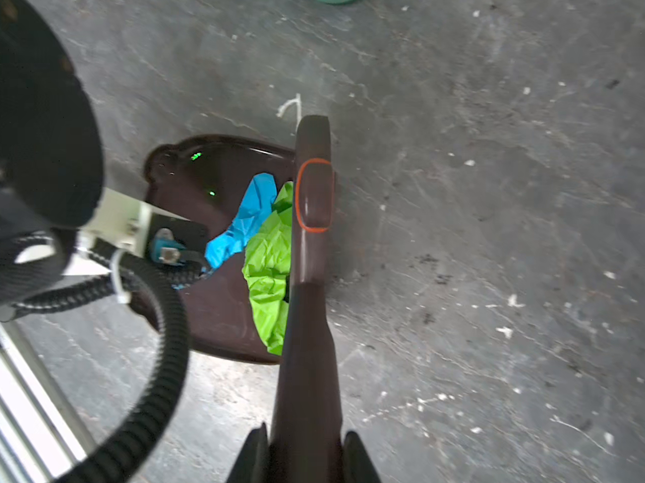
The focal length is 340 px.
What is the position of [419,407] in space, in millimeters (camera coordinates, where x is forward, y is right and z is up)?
(287, 81, -132)

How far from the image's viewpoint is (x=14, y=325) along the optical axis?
12.05 inches

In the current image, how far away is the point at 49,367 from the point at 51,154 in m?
0.32

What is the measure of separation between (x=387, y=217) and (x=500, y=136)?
0.361 ft

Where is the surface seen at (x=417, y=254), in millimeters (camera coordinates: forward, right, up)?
(291, 79, -11)

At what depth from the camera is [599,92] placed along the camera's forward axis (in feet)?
0.94

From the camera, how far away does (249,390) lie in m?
0.29

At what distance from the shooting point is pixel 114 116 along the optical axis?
30.6 centimetres

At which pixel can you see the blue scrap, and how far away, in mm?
[246, 222], 277 mm

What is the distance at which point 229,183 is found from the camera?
0.946ft

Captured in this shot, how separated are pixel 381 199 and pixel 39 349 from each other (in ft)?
1.13

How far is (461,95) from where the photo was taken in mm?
292

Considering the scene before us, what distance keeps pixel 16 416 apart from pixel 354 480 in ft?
1.30

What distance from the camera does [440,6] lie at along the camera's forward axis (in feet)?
0.97

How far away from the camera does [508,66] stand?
0.952 ft
